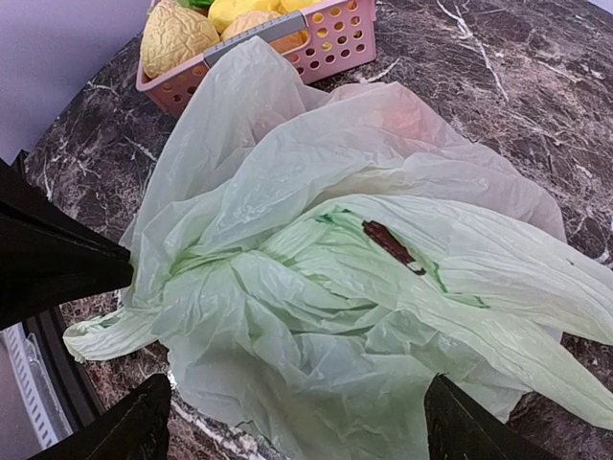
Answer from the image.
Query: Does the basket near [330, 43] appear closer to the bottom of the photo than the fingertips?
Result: No.
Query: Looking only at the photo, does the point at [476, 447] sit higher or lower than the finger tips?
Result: The point at [476, 447] is lower in the photo.
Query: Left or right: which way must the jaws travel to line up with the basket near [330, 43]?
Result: For alignment with the basket near [330, 43], the direction of travel is right.
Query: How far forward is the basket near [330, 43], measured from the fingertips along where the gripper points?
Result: The forward distance from the fingertips along the gripper's axis to the basket near [330, 43] is 225 mm.
